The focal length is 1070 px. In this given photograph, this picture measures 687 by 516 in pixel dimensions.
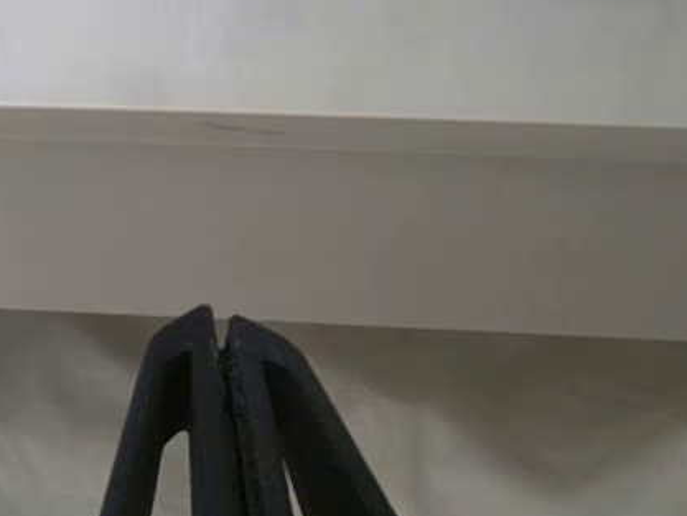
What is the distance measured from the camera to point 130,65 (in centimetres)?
43.4

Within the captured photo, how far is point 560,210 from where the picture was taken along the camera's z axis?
44.3 centimetres

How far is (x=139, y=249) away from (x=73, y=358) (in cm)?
29.7

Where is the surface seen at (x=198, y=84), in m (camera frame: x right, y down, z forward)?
(-0.057, -0.067, 0.425)

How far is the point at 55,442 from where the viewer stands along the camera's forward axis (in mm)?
697

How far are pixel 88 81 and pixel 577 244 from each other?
0.203 metres

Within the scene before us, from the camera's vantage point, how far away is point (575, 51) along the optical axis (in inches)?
18.28

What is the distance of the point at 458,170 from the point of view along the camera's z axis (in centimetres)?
43.0

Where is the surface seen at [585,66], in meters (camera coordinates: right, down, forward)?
(0.090, -0.072, 0.454)

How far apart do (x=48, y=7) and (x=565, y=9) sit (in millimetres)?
222

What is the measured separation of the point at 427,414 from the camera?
2.271 ft

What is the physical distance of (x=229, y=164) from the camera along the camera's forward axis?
42.3cm

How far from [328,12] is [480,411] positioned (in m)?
0.313

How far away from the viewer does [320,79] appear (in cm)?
43.3

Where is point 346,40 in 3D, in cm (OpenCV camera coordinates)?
(-0.1, -8.8, 46.1)

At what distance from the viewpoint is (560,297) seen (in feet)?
1.552
